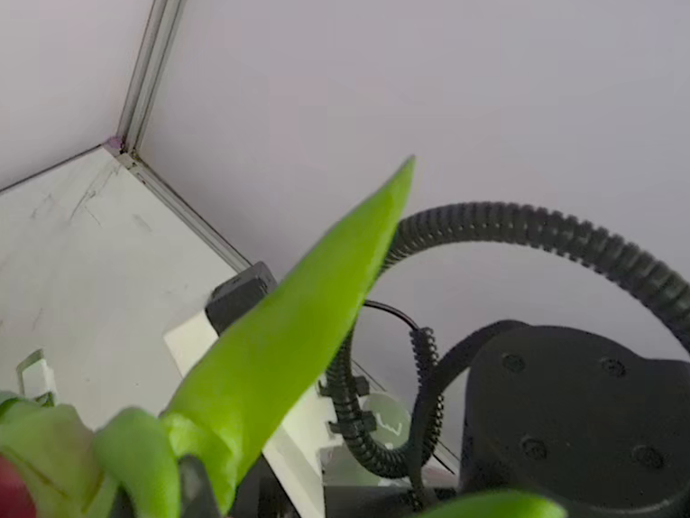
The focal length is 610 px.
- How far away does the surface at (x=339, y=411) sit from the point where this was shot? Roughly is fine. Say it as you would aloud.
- Two hundred fifty-four millimetres.
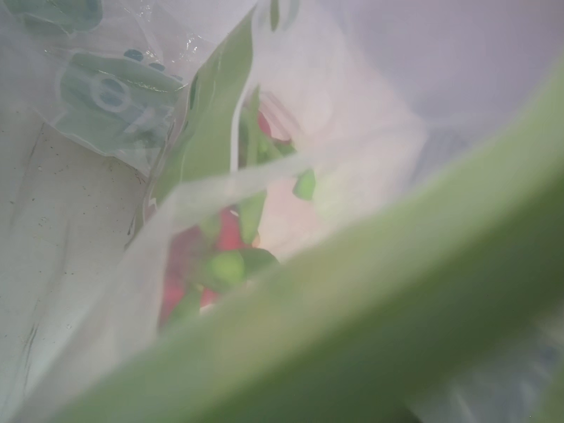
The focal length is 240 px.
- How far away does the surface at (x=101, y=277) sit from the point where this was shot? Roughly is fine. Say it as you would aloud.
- Two hundred sixty-five millimetres.
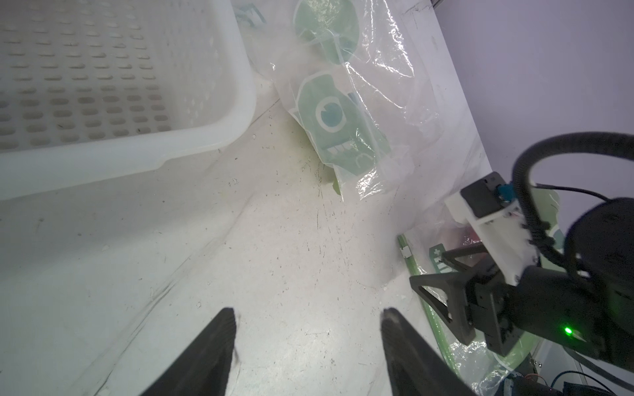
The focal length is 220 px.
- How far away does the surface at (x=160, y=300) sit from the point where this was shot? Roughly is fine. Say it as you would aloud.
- One hundred eighty-five millimetres.
